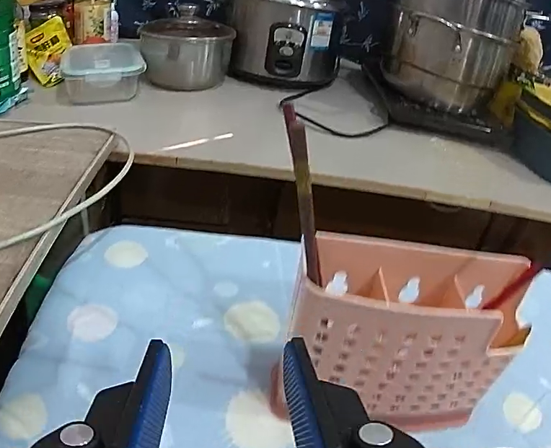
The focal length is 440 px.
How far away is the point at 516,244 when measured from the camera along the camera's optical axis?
2.754ft

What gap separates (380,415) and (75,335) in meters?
0.276

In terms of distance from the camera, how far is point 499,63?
0.742 metres

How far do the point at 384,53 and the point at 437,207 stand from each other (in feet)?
1.091

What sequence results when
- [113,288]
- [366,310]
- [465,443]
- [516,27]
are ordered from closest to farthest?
[366,310] < [465,443] < [113,288] < [516,27]

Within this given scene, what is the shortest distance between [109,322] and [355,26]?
0.977 meters

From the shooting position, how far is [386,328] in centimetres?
26.9

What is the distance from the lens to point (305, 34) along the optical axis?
2.595ft

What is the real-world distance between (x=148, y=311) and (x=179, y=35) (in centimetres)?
53.6

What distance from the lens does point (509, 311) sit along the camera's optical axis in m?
0.324

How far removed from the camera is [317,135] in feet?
2.335

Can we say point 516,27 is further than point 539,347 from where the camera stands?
Yes

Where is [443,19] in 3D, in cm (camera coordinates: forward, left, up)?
(69.2, -30.7, 36.2)

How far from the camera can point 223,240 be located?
1.697 ft

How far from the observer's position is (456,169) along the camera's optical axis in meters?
0.704

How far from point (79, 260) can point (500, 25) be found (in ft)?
2.583

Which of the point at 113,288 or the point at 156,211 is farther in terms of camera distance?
the point at 156,211

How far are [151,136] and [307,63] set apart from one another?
0.371 metres

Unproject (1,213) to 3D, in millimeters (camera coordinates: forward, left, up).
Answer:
(394, 280, 13)

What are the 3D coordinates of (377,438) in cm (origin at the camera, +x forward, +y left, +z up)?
(7.4, -2.0, -3.9)

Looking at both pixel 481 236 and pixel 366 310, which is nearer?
pixel 366 310

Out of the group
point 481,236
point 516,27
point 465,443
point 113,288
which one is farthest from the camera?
point 481,236

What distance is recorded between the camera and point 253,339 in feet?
1.325
